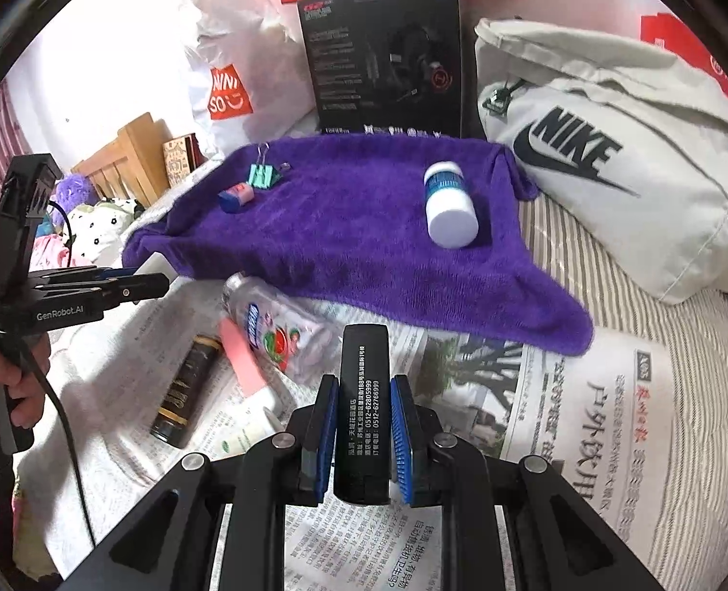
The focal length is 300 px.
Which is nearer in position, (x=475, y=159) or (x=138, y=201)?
(x=475, y=159)

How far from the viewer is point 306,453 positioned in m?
0.071

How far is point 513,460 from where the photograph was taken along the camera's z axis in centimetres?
11.5

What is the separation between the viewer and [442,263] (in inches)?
6.04

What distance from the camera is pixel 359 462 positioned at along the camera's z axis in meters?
0.093

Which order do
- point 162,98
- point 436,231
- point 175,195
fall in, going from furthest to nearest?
point 162,98, point 175,195, point 436,231

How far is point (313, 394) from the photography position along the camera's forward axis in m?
0.155

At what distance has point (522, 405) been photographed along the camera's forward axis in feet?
0.435

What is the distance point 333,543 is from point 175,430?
4.30 inches

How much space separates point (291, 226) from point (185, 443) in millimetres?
193

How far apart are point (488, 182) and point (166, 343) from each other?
1.023 feet

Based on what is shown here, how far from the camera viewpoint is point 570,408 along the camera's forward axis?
0.406 feet

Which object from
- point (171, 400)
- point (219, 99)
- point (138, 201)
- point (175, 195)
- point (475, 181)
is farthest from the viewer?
point (138, 201)

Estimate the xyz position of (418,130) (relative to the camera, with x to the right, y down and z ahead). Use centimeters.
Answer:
(7.2, -22.1, 34.7)

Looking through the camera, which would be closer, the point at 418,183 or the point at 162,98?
the point at 418,183

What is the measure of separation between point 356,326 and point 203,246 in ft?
0.481

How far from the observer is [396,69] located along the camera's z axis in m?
0.290

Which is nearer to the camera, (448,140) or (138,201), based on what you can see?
(448,140)

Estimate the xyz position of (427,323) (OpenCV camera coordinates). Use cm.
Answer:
(3.8, 1.7, 17.1)

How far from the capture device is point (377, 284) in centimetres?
16.9

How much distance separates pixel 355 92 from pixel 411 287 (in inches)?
12.88

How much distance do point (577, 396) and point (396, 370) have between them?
4.19 inches

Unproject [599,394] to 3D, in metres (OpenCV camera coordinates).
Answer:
(0.134, 0.055, 0.122)
